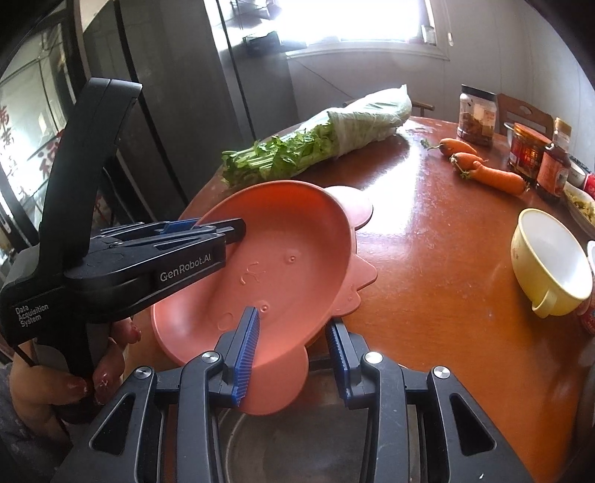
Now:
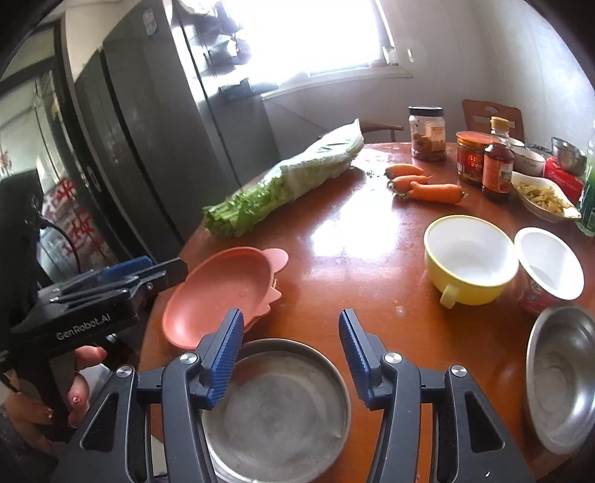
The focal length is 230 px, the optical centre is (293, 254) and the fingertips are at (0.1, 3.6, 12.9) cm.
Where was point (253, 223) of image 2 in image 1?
[290, 175]
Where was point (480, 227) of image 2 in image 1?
[557, 229]
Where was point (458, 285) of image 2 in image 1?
[557, 292]
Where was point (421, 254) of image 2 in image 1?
[495, 245]
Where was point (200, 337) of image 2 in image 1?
[217, 334]
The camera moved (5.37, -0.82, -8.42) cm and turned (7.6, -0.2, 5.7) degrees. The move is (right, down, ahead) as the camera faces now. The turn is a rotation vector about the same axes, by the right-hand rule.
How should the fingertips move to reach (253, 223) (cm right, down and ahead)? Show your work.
Same point in image 1: (290, 175)
Lens distortion: small
With the camera's turn undone = (290, 175) rotated by (-7.6, 0.2, -5.7) degrees = (285, 208)
Parallax in x = 285 - 253 = 32 px
Pixels from centre = 285 - 293 = -8 px
Depth = (focal length · move right - pixels from centre · move ahead) / parallax = (230 · 5.37 - (-8) · (-8.42)) / 32 = (1235.1 - 67.36) / 32 = 1167.74 / 32 = 36.5 cm
Right of the camera ≈ -6.6 cm
Down from the camera ≈ -4.9 cm
From the fingertips = (right, down, depth) - fingertips = (-6.6, -4.9, 36.5) - (0.1, 3.6, 12.9) = (-6.7, -8.5, 23.6) cm
Between the fingers? no
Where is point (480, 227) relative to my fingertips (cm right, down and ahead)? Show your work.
Same point in image 1: (557, 229)
Lens distortion: too large to triangulate
Estimated depth ≈ 20.1 cm
Right of the camera ≈ 21.9 cm
Down from the camera ≈ -3.1 cm
From the fingertips = (right, down, depth) - fingertips = (21.9, -3.1, 20.1) - (0.1, 3.6, 12.9) = (21.8, -6.7, 7.2) cm
Between the fingers? no
